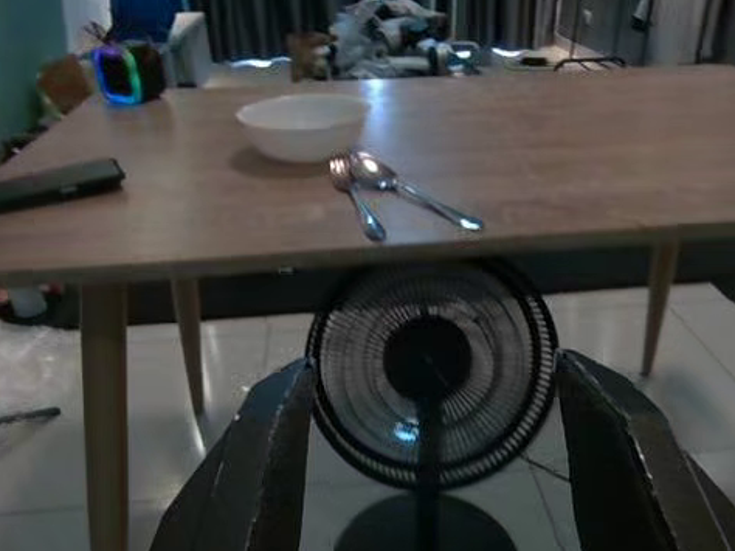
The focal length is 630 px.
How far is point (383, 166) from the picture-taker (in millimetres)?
625

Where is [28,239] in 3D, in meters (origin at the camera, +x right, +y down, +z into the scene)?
(-0.280, -0.029, 0.534)

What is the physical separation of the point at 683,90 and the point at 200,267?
0.752 meters

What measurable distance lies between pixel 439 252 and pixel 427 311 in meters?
0.243

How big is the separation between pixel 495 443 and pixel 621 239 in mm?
326

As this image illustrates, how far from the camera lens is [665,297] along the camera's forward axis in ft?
4.303

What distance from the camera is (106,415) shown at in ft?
2.166

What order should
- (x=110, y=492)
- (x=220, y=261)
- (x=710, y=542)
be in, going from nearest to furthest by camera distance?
1. (x=710, y=542)
2. (x=220, y=261)
3. (x=110, y=492)

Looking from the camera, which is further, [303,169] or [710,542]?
[303,169]

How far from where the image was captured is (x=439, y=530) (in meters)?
1.019

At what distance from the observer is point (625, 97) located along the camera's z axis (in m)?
0.901

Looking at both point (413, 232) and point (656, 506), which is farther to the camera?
point (413, 232)

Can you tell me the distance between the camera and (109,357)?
2.125 feet

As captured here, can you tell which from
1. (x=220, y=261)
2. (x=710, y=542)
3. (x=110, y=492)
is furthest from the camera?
(x=110, y=492)

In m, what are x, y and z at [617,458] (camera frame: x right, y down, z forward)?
(0.032, 0.023, 0.080)

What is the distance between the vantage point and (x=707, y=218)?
52.4 cm

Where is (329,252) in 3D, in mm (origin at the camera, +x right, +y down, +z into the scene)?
(-30, -18, 508)

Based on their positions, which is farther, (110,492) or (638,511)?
(110,492)

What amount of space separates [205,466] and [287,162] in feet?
2.065

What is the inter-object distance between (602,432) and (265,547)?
0.046m

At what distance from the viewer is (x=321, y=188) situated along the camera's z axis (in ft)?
2.023

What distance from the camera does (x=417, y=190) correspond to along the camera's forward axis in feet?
1.942

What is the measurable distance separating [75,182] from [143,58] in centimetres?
41.6
